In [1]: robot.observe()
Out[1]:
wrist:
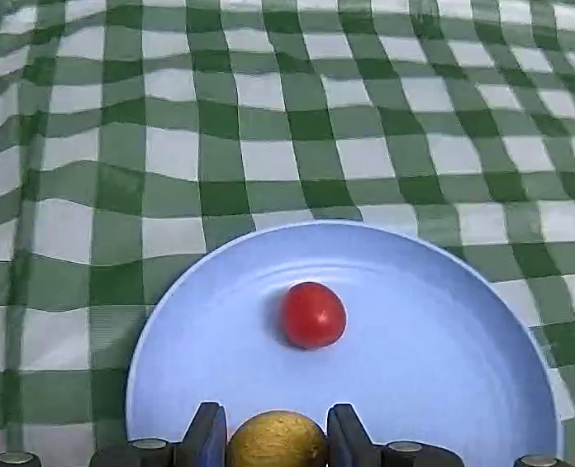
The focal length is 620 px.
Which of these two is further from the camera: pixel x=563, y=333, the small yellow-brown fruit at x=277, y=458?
pixel x=563, y=333

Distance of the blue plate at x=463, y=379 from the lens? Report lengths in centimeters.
28.7 centimetres

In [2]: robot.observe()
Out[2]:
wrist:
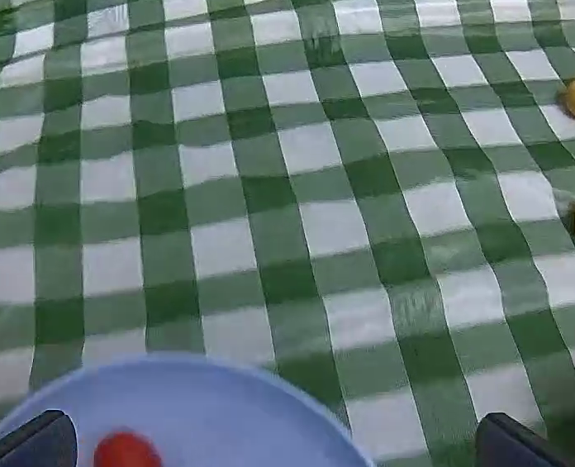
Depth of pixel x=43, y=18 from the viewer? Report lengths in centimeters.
44.6 centimetres

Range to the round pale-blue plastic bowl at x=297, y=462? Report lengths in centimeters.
25.0 centimetres

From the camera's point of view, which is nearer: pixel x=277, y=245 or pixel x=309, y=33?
pixel x=277, y=245

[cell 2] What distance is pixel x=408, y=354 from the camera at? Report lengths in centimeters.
29.1 centimetres

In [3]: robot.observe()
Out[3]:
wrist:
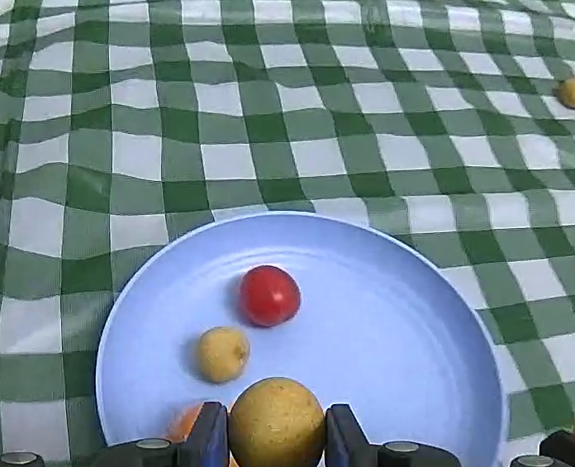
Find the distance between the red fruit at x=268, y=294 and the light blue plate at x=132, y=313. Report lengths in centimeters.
6.8 centimetres

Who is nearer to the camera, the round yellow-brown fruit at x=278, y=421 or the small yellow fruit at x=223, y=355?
the round yellow-brown fruit

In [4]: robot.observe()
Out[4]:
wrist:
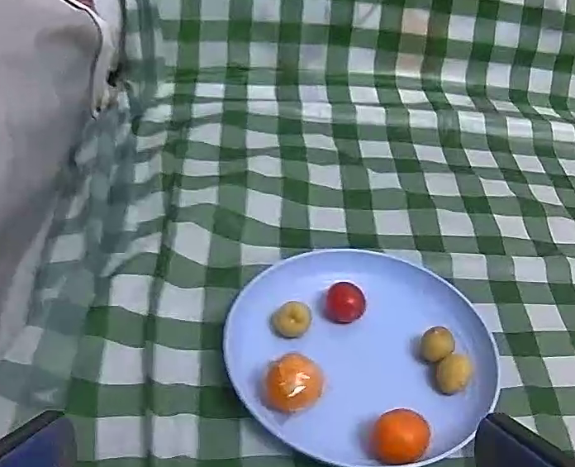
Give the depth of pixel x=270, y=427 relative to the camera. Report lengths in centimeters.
36.0 centimetres

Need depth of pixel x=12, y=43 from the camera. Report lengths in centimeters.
46.0 centimetres

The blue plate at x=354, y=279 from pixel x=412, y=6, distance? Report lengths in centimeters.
39.3 centimetres

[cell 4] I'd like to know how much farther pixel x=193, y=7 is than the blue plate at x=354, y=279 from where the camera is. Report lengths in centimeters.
19.3 centimetres

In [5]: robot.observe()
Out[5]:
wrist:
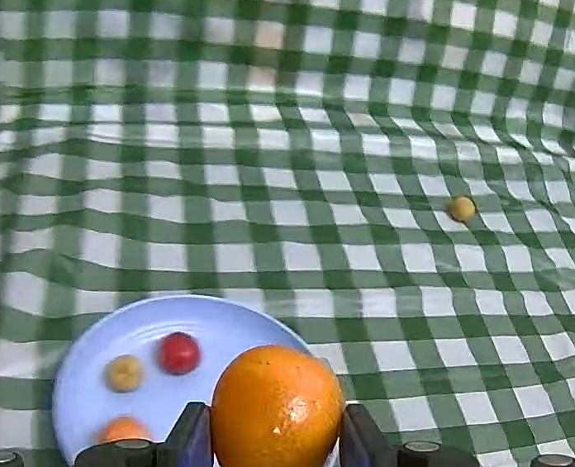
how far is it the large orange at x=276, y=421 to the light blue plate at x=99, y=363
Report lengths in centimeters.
32.3 centimetres

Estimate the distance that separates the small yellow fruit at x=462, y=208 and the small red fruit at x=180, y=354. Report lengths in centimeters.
36.0 centimetres

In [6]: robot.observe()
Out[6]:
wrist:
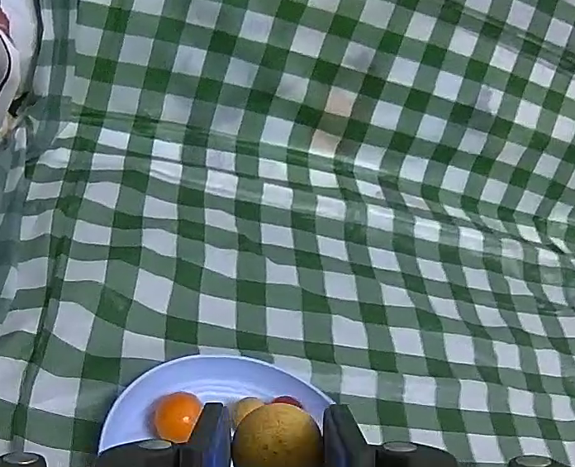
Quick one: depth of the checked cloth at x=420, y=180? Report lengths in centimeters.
77.3 centimetres

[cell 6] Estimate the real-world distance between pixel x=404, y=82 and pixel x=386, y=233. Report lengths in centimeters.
18.2 centimetres

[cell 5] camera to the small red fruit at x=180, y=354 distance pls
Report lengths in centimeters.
43.0 centimetres

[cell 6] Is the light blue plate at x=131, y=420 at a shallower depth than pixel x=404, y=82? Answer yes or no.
yes

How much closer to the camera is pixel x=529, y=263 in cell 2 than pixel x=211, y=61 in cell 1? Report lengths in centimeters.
9.0 centimetres

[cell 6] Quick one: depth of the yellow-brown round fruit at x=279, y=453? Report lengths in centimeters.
12.7 centimetres

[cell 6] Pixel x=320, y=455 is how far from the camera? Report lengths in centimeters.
12.9 centimetres

